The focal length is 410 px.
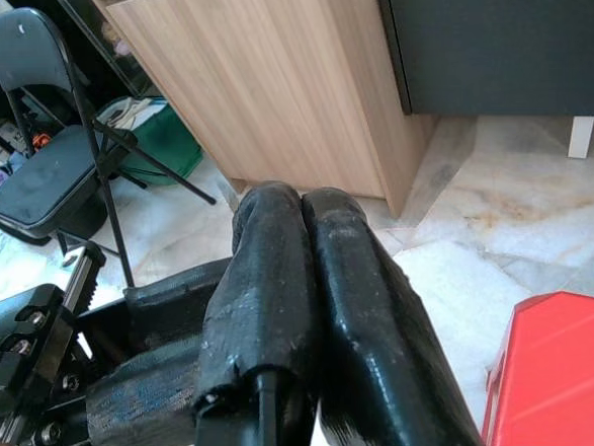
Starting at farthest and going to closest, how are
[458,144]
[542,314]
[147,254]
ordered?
[147,254], [458,144], [542,314]

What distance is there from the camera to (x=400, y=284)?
2.59 inches

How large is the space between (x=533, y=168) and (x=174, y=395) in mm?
1142

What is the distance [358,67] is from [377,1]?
0.468ft

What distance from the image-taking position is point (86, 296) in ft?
0.49

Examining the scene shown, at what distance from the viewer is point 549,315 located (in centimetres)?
41.3

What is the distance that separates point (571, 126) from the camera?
1.07 metres

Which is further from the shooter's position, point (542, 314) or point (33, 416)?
point (542, 314)

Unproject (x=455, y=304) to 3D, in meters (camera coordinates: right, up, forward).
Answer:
(0.349, -0.179, 0.910)

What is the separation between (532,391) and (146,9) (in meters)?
0.97

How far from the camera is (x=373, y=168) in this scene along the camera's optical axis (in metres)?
0.97

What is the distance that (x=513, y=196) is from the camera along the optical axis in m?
1.01

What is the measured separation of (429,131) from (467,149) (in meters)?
0.12

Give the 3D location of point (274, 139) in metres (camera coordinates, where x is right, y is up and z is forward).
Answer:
(-0.059, 0.217, 1.052)

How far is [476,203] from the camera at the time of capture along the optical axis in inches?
40.94

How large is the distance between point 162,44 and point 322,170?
49.5 cm

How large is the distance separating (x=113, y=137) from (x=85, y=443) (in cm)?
112.9

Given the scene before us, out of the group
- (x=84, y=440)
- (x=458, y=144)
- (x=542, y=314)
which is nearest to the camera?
(x=84, y=440)

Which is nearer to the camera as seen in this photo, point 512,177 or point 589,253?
point 589,253

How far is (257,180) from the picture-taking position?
4.190ft

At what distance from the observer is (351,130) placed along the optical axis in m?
0.89

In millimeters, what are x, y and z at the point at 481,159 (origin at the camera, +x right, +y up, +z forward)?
(498, 172, 1109)

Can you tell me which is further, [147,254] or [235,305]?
[147,254]
